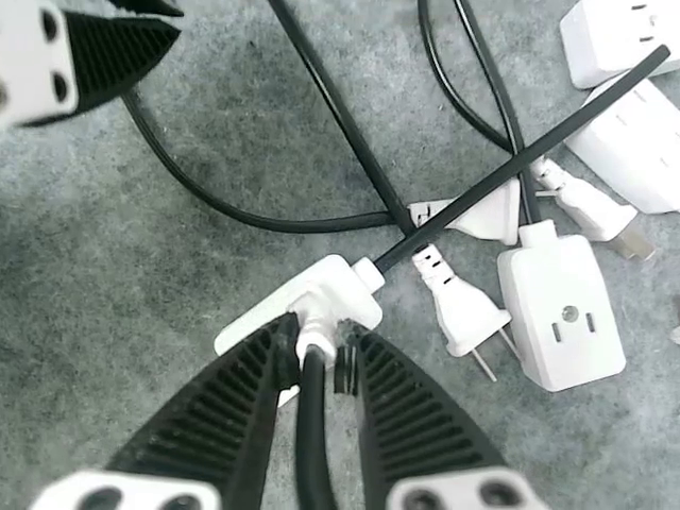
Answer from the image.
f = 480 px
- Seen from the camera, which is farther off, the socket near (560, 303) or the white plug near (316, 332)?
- The socket is farther.
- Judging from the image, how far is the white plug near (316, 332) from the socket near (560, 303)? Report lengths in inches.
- Roughly 3.6 inches.
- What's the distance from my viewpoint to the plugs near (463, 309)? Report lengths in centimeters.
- 16.9 centimeters, roughly.
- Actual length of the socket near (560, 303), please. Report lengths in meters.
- About 0.057 meters.
